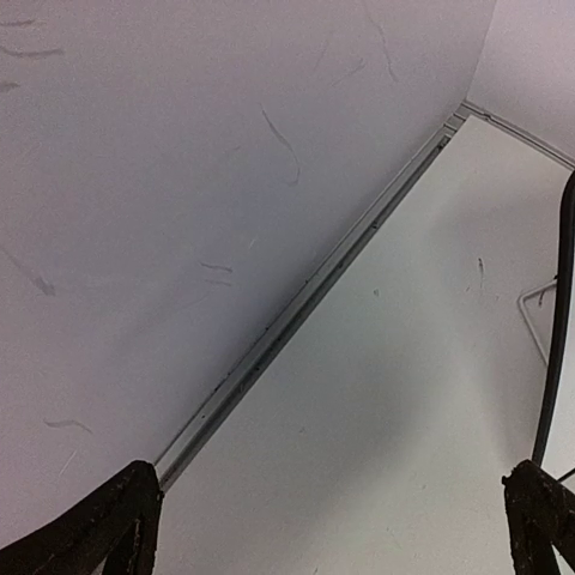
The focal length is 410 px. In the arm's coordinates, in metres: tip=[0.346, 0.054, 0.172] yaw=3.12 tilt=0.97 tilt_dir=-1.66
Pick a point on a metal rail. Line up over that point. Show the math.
Metal rail: at (310, 300)
Going straight down, the gripper lands at: (312, 490)
Gap right in the image ≈ -0.004 m
Gap up in the image ≈ 0.143 m
Image right, in the arm's axes = (cos(yaw), sin(yaw)) = (cos(3.12), sin(3.12)) = (-1.000, 0.022)
Image up, in the arm's axes = (-sin(yaw), cos(yaw)) = (-0.022, -1.000)
Move = gap right × image right + gap up × image up = -0.004 × (-1.000, 0.022) + 0.143 × (-0.022, -1.000) = (0.001, -0.143) m
New position = tip + move = (0.346, 0.054) + (0.001, -0.143) = (0.347, -0.089) m
Distance to move = √(0.001² + (-0.143)²) = 0.143 m
Lined up to begin with (within 0.02 m)? 0.143 ≥ 0.02, so no
